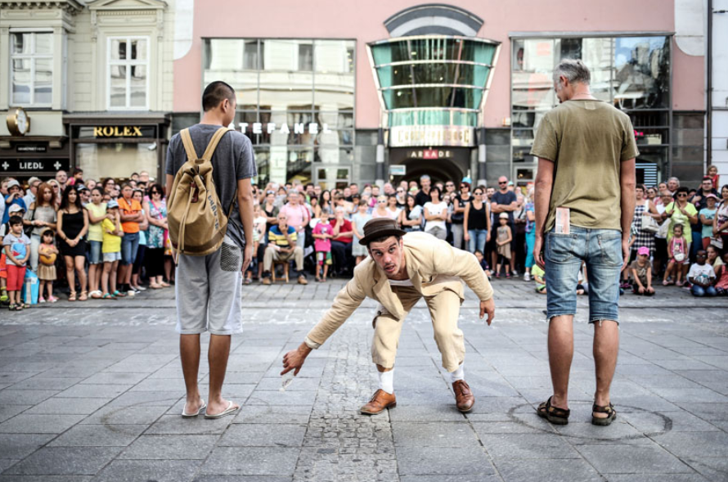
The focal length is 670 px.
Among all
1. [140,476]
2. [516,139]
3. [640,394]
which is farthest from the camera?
[516,139]

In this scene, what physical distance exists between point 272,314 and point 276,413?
5065mm

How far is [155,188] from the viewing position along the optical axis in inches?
499

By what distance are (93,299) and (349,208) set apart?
236 inches

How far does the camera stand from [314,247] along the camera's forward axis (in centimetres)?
1397

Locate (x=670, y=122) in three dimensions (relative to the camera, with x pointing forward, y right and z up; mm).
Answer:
(23340, 10717, 4150)

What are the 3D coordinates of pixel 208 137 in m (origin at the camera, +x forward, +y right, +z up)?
(3.99, -0.93, 0.62)

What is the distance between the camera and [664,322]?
8.45 meters

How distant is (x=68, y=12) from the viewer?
77.4 feet

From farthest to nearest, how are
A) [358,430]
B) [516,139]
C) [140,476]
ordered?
[516,139], [358,430], [140,476]

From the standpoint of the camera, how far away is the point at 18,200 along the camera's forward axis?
11.7 m

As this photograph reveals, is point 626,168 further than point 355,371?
No

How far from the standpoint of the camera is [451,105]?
23789 mm

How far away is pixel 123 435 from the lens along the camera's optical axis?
3.58 m

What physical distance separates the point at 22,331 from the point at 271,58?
59.6ft

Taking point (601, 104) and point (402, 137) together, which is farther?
point (402, 137)

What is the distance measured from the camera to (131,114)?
2372cm

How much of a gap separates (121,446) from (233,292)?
106 cm

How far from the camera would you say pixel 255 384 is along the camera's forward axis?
4854mm

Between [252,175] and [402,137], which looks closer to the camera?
[252,175]

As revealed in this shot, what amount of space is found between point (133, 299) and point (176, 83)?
597 inches

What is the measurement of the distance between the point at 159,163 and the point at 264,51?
18.1ft

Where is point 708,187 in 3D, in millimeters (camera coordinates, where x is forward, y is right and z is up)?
(13600, 7029, 1084)
